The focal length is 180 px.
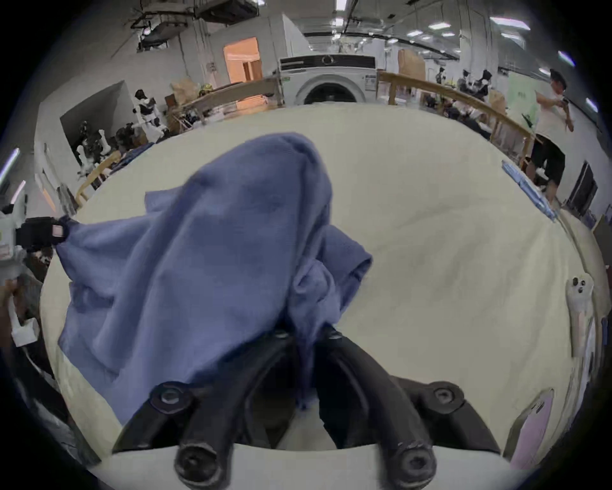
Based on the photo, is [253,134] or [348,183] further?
[253,134]

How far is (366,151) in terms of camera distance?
0.255m

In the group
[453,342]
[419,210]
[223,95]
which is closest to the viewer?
[453,342]

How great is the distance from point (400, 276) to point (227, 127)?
655 millimetres

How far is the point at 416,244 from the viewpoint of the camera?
14.2 cm

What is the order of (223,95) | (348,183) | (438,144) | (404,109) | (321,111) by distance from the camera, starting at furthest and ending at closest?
(223,95) → (404,109) → (321,111) → (438,144) → (348,183)

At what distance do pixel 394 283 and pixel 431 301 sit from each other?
0.034m

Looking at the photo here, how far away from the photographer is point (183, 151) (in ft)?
1.351

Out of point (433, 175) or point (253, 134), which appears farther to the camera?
point (253, 134)

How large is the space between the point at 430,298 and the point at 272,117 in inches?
24.42

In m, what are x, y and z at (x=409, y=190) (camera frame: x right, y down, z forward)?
(0.121, -0.063, 0.184)

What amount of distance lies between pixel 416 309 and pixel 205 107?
173.0cm

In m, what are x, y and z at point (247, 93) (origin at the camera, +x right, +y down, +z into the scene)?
(-0.423, -1.099, 0.966)

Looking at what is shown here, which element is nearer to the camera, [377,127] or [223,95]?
[377,127]

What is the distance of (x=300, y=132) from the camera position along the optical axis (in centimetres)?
33.6

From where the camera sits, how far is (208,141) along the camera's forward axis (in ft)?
1.357

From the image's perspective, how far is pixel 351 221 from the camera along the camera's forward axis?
16.2 cm

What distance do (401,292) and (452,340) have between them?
0.184 feet

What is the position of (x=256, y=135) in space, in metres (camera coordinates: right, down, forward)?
(-0.116, -0.258, 0.365)

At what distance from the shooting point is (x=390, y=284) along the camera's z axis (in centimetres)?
12.6

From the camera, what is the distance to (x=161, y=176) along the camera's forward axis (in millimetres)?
317

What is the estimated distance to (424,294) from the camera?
116 millimetres

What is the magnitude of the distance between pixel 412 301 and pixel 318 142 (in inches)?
11.45
